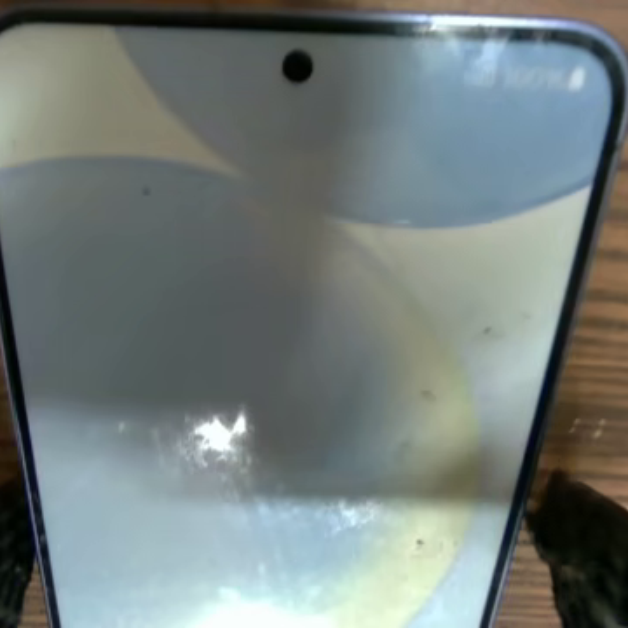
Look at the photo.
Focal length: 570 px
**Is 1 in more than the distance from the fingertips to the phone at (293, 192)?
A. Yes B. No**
B

